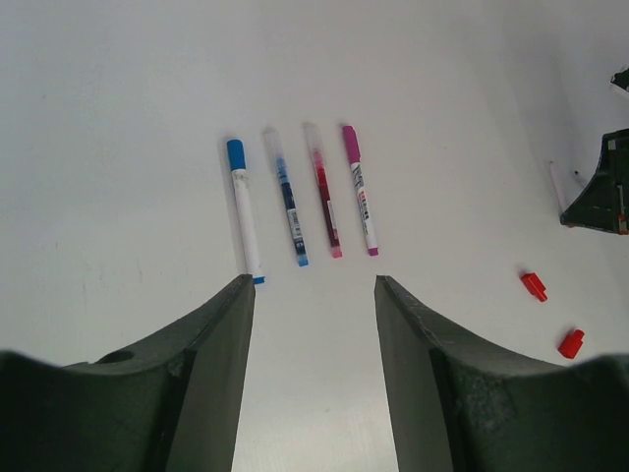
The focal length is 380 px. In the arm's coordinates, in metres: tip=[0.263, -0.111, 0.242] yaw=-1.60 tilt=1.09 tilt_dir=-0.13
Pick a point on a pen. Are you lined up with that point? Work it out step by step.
Pen: at (271, 137)
Spot straight below the gripper: (267, 303)
Offset right in the picture ≈ 0.000 m
Offset up in the picture ≈ 0.171 m
Picture right, in the arm's axes = (cos(yaw), sin(yaw)) = (cos(-1.60), sin(-1.60)) = (-0.029, -1.000)
Picture up, in the arm's axes = (-sin(yaw), cos(yaw)) = (1.000, -0.029)
Move = offset right × picture right + offset up × picture up = 0.000 × (-0.029, -1.000) + 0.171 × (1.000, -0.029) = (0.171, -0.005) m
New position = tip + move = (0.263, -0.111) + (0.171, -0.005) = (0.434, -0.116) m
Distance to move = √(0.171² + (-0.005)²) = 0.171 m
Lined up (within 0.02 m)? 0.171 ≥ 0.02, so no
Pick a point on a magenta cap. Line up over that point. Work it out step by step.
Magenta cap: at (350, 138)
Spot straight below the gripper: (267, 303)
Offset right in the picture ≈ 0.084 m
Offset up in the picture ≈ 0.175 m
Picture right, in the arm's axes = (cos(yaw), sin(yaw)) = (cos(-1.60), sin(-1.60)) = (-0.029, -1.000)
Picture up, in the arm's axes = (-sin(yaw), cos(yaw)) = (1.000, -0.029)
Move = offset right × picture right + offset up × picture up = 0.084 × (-0.029, -1.000) + 0.175 × (1.000, -0.029) = (0.173, -0.089) m
New position = tip + move = (0.263, -0.111) + (0.173, -0.089) = (0.436, -0.200) m
Distance to move = √(0.173² + (-0.089)²) = 0.195 m
Lined up already (within 0.02 m)? 0.195 ≥ 0.02, so no
